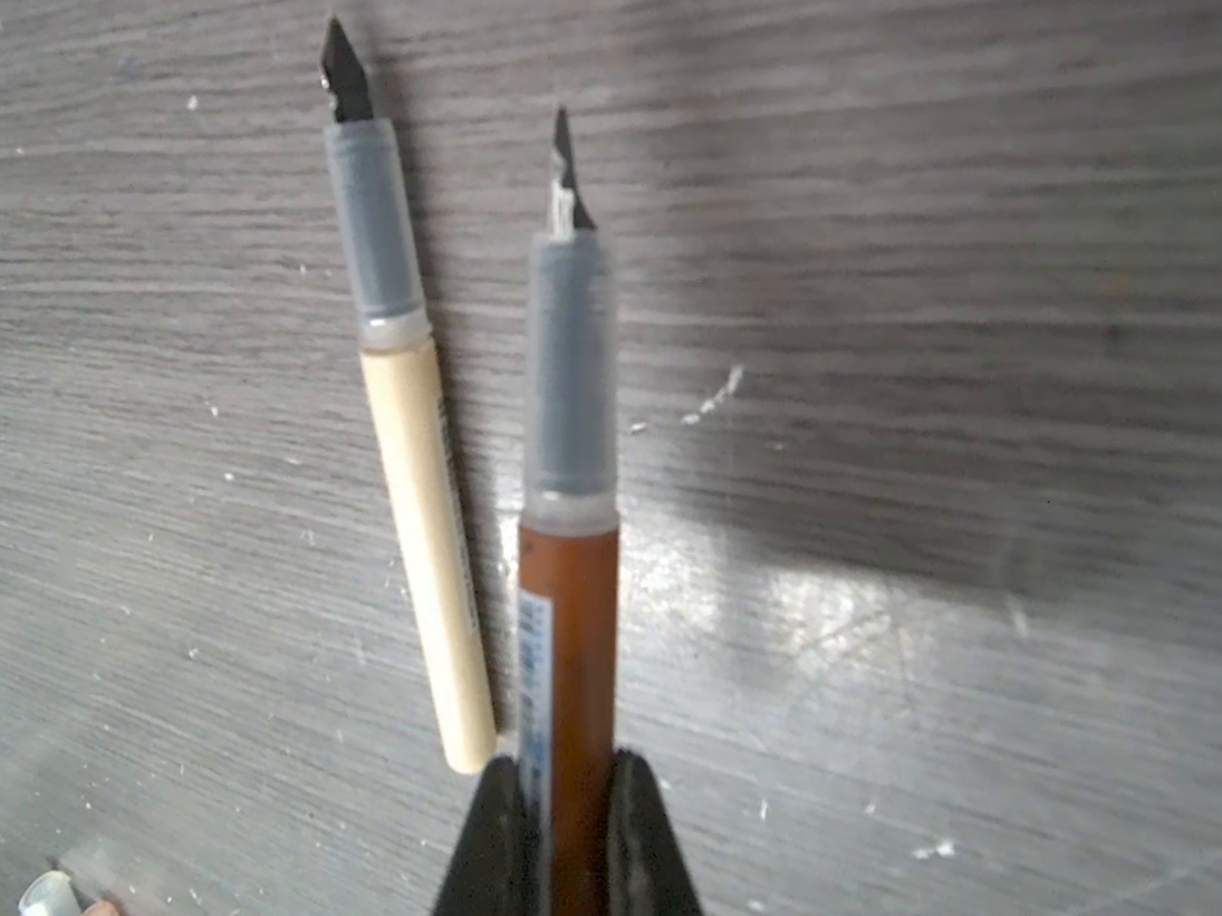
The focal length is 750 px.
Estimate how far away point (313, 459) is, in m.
0.150
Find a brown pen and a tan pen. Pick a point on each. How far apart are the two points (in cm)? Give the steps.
Brown pen: pixel (556, 755), depth: about 8.1 cm
Tan pen: pixel (400, 355), depth: about 12.0 cm
Offset in the image plane: about 4.8 cm
Depth offset = 12.0 - 8.1 = 3.9 cm
Total distance = sqrt(offset in the image plane^2 + depth offset^2) = sqrt(4.8^2 + 3.9^2) = 6.2 cm
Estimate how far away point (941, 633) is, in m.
0.104
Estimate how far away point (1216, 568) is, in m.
0.087
